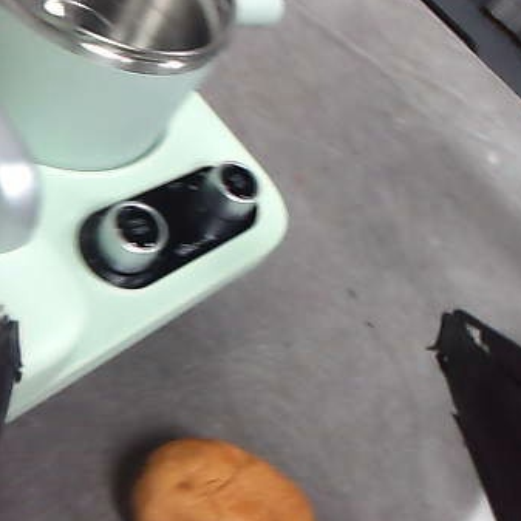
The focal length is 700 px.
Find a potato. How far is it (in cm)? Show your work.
Position in the image: (223, 493)
Edges: (133, 487), (299, 487)
Size in pixels = 299 - 133 = 166 px
Actual size ≈ 8.8 cm
Distance from the camera = focal length * actual size / size in pixels = 700 * 8.8 / 166 = 37.1 cm
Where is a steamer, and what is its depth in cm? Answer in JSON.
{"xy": [88, 59], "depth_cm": 32.9}
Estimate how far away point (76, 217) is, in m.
0.373
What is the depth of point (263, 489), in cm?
35.5
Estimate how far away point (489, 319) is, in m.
0.588
